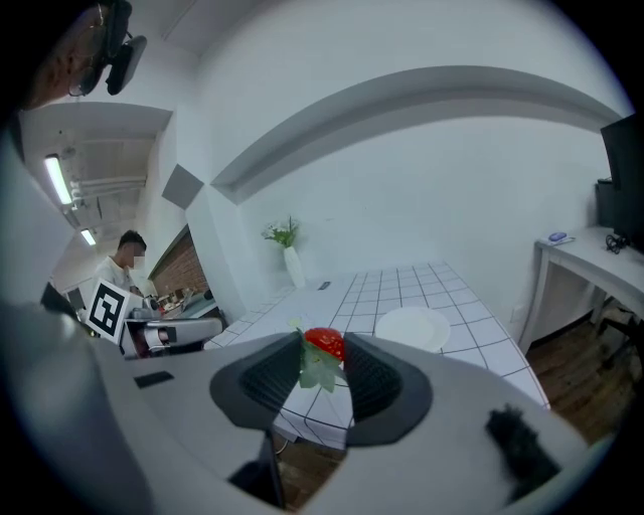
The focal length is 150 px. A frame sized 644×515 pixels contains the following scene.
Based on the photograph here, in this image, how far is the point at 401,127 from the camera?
1.444 feet

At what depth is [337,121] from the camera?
515mm

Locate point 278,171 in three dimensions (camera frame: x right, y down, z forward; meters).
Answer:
(-0.226, -0.416, 0.682)

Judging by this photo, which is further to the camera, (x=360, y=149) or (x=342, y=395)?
(x=360, y=149)

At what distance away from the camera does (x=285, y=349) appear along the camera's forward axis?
0.083 metres

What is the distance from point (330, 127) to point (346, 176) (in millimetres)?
234

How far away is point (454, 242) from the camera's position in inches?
19.70

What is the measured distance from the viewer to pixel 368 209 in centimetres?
59.8

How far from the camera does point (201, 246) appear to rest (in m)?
0.818

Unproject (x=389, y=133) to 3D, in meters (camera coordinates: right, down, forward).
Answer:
(0.254, -0.471, 0.466)

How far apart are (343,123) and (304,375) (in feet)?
2.523

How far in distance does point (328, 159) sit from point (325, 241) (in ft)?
1.209

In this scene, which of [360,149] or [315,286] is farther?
[315,286]

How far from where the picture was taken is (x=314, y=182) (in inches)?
25.22

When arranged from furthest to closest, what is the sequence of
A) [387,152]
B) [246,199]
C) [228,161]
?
[246,199] > [228,161] > [387,152]

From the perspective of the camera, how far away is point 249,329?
17.77 inches

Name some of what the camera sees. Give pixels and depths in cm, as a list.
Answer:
- plate (411,328): 27.8 cm

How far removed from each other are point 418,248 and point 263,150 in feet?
2.677
